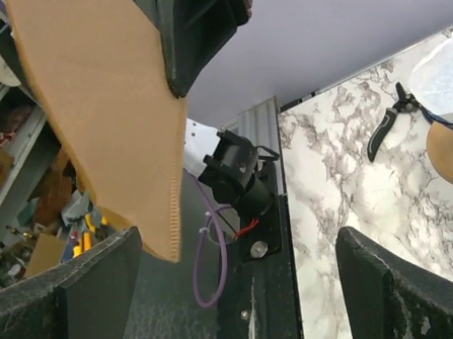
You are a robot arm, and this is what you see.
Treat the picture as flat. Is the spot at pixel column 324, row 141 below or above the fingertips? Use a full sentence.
In the picture, the spot at pixel column 324, row 141 is above the fingertips.
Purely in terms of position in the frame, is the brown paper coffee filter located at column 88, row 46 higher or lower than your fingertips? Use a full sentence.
In the frame, the brown paper coffee filter located at column 88, row 46 appears higher than the fingertips.
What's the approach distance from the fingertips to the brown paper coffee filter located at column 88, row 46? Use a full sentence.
Looking down the gripper's axis, the fingertips are behind the brown paper coffee filter located at column 88, row 46 by 2.2 inches.
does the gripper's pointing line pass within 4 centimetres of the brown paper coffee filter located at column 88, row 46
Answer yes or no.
No.
